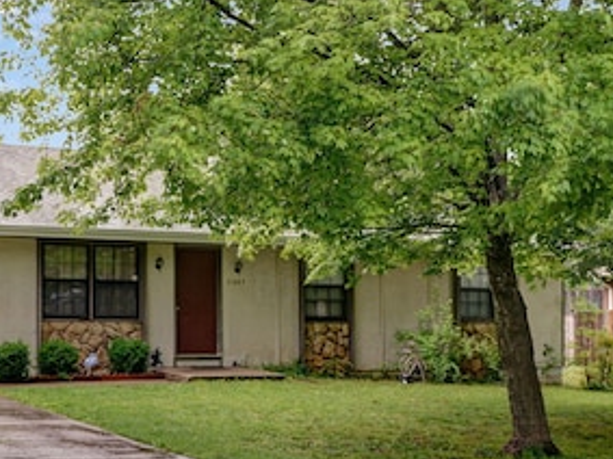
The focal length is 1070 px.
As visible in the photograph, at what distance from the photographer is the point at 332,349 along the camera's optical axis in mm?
21120

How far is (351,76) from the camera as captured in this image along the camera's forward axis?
9.23 m

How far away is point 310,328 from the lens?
826 inches

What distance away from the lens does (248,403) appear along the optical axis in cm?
1529

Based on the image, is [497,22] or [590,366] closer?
[497,22]

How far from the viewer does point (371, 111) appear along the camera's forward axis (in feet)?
29.3

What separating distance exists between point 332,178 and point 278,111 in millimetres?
721

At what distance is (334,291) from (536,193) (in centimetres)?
1294

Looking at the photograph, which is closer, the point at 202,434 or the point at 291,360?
the point at 202,434

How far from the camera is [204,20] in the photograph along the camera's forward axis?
9425 mm

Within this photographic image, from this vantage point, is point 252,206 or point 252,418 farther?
point 252,418

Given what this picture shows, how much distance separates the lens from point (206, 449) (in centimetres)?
1089

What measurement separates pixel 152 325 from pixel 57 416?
20.1ft

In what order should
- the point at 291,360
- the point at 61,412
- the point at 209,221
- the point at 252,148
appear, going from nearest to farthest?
the point at 252,148 < the point at 209,221 < the point at 61,412 < the point at 291,360

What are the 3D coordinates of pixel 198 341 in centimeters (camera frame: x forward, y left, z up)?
(1994, 203, -210)

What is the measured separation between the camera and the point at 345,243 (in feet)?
36.1

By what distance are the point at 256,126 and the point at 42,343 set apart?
10.8 metres

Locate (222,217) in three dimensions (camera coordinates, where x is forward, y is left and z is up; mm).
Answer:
(11055, 876, 123)

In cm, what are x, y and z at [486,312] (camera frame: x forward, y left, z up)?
(2295, -372, -176)

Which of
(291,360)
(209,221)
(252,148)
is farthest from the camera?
(291,360)

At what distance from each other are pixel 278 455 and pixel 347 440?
165 centimetres

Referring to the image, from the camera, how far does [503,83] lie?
8.27 meters

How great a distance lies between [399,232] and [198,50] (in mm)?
3091
